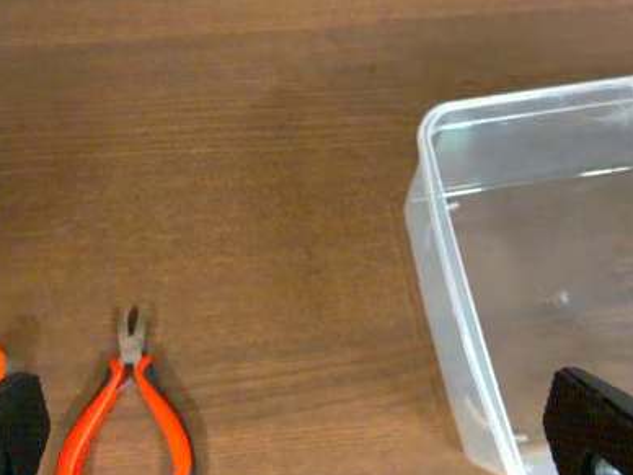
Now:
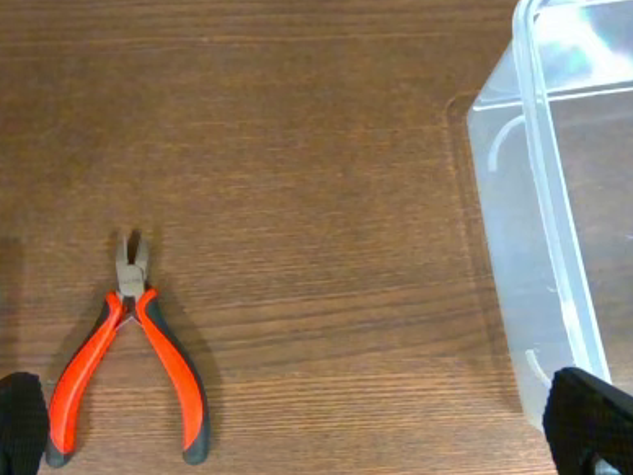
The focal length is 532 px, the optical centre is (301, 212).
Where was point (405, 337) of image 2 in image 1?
[361, 390]
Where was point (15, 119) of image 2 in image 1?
[36, 218]
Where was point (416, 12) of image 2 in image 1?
[361, 127]
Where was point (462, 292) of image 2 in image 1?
[408, 350]
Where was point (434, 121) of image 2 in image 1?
[380, 212]
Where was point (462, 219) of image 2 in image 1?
[404, 290]
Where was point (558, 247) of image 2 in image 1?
[457, 299]
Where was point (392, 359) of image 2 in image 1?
[351, 410]
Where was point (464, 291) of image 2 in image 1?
[410, 349]
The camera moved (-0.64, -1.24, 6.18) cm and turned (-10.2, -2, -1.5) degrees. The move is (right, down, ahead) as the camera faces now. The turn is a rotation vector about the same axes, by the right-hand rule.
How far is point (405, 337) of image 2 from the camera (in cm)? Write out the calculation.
Same point in image 1: (361, 390)
Lens distortion: small
Corrected for the turn = (361, 390) rotated by (10.2, 2, 1.5) degrees = (374, 292)
Parallax in y = 292 − 337 = -45 px
Pixels from centre = 292 − 212 = 80 px
Depth = (focal length × move down − pixels from centre × move ahead) / parallax = (532 × (-1.24) − 80 × 6.18) / (-45) = (-659.68 − 494.4) / (-45) = -1154.08 / (-45) = 25.6 cm
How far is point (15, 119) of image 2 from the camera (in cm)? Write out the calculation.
Same point in image 1: (36, 218)
Lens distortion: small
Corrected for the turn = (36, 218) rotated by (10.2, 2, 1.5) degrees = (56, 116)
Parallax in x = 56 − 15 = 41 px
Pixels from centre = 56 − 301 = -245 px
Depth = (focal length × move right − pixels from centre × move ahead) / parallax = (532 × (-0.64) − (-245) × 6.18) / 41 = (-340.48 − (-1514.1)) / 41 = 1173.62 / 41 = 28.6 cm
